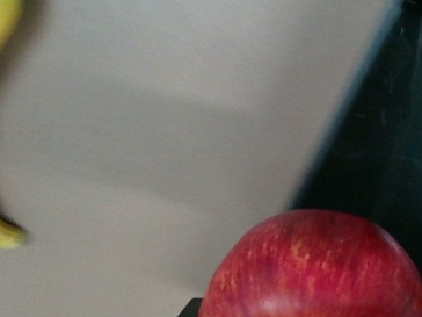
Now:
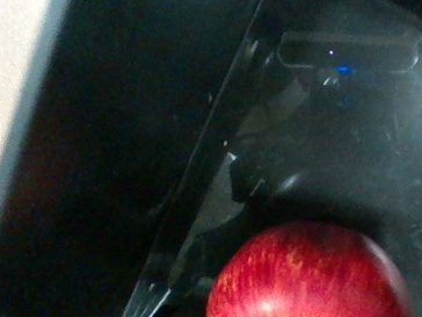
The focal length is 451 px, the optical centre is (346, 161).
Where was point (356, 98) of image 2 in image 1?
out of view
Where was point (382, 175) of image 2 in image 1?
out of view
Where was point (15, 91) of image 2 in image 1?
[228, 84]
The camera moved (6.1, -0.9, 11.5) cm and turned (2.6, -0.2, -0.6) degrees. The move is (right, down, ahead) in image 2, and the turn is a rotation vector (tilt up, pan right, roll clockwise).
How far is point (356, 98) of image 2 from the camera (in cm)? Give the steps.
Match in image 1: out of view, so can't triangulate
Estimated depth ≈ 17.8 cm
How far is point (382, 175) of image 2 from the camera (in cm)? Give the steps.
Match in image 1: out of view, so can't triangulate
Estimated depth ≈ 18.5 cm
